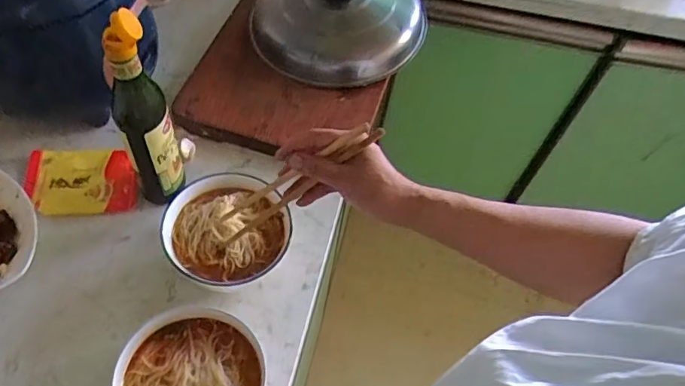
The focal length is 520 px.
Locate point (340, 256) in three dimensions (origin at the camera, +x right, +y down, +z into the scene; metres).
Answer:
(-0.010, 0.181, 1.470)

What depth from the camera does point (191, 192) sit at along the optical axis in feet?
1.956

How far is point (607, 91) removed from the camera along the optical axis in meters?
1.146

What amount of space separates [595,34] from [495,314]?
831mm

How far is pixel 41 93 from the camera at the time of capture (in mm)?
653

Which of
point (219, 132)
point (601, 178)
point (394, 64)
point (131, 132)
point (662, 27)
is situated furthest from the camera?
point (601, 178)

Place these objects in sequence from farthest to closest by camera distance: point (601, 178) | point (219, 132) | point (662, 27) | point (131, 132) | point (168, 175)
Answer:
point (601, 178)
point (662, 27)
point (219, 132)
point (168, 175)
point (131, 132)

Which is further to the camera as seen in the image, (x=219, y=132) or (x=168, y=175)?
(x=219, y=132)

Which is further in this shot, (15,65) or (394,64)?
(394,64)

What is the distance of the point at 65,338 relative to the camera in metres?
0.547

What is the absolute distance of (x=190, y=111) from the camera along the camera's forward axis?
710 millimetres

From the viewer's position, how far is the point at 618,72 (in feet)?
3.657

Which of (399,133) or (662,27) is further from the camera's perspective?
(399,133)

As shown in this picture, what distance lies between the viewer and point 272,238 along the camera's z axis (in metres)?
0.590

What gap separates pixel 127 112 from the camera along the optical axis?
53.5 centimetres

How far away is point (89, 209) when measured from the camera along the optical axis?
641 mm

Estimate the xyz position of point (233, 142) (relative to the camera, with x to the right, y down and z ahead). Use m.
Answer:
(-0.156, -0.072, 0.724)

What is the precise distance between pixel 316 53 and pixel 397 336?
1.019m

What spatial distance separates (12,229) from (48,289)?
0.294ft

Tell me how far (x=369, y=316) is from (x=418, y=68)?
0.727 meters

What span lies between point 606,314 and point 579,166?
1084mm

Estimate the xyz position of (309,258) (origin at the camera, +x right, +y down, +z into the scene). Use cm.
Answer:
(-4.3, 8.1, 63.8)

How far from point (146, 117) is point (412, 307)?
115.5cm
